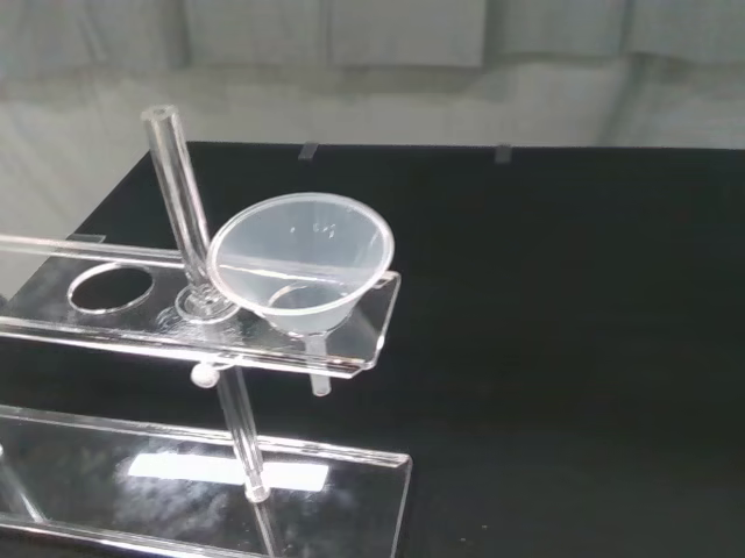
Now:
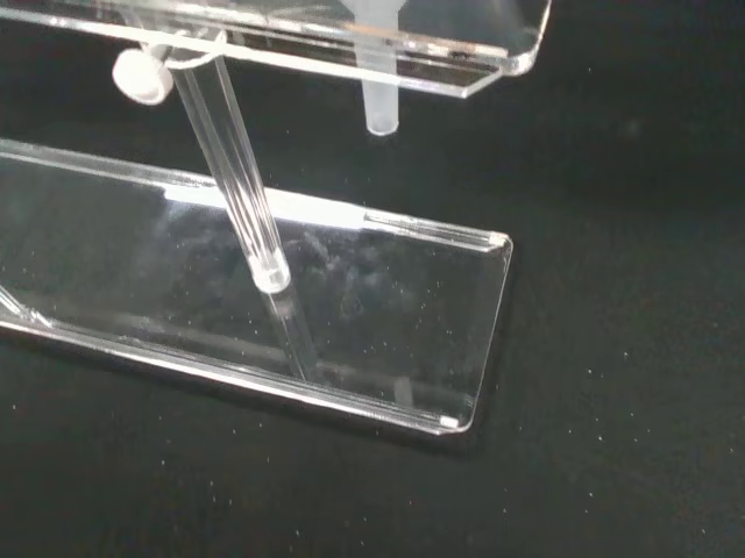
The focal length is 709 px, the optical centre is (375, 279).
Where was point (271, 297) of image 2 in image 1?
[256, 505]
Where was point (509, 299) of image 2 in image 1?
[411, 496]
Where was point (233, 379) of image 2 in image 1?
out of view
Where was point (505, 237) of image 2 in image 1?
[407, 456]
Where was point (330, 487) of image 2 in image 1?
out of view
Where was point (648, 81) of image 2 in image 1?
[494, 354]
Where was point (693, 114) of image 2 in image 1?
[522, 373]
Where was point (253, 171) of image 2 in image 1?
[250, 422]
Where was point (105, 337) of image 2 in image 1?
[146, 540]
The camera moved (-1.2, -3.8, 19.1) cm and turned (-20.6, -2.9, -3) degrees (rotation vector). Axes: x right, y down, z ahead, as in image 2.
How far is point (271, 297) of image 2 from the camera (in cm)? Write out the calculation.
Match in image 1: (256, 505)
Lens distortion: small
Without the rotation = (256, 505) rotated by (20.6, 2.9, 3) degrees = (293, 237)
Shift in y = 237 - 297 = -60 px
Pixels from centre = 237 - 279 = -42 px
Depth = (focal length × move down - pixels from centre × move ahead) / shift = (709 × (-3.8) - (-42) × 19.1) / (-60) = (-2694.2 - (-802.2)) / (-60) = -1892 / (-60) = 31.5 cm
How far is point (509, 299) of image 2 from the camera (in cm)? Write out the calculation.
Match in image 1: (411, 496)
Lens distortion: small
Without the rotation = (411, 496) rotated by (20.6, 2.9, 3) degrees = (441, 237)
Shift in x = 441 - 509 = -68 px
Pixels from centre = 441 - 375 = 66 px
Depth = (focal length × move right - pixels from centre × move ahead) / shift = (709 × (-1.2) - 66 × 19.1) / (-68) = (-850.8 - 1260.6) / (-68) = -2111.4 / (-68) = 31.1 cm
